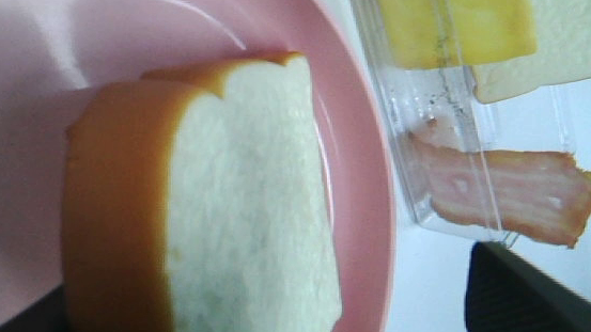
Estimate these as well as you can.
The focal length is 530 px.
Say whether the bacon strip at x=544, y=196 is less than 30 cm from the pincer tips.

Yes.

